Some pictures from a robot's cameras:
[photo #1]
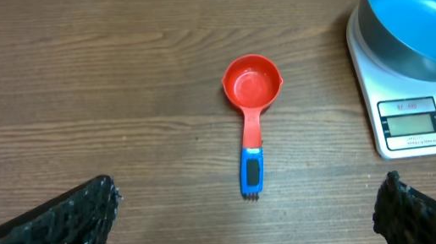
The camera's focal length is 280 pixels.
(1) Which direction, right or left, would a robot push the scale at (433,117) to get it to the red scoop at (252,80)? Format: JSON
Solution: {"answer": "left"}
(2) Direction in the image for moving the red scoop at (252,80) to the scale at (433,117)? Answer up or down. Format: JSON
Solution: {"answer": "down"}
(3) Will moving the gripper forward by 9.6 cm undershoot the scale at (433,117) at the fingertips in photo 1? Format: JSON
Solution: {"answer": true}
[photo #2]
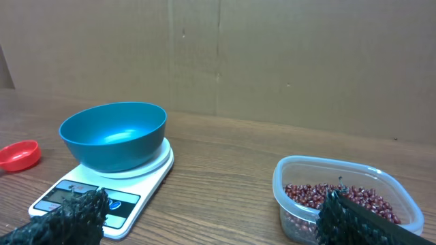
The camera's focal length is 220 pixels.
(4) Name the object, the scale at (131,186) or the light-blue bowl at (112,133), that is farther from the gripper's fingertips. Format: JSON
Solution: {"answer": "light-blue bowl"}
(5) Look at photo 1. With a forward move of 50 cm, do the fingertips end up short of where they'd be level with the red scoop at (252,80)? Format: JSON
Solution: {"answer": false}
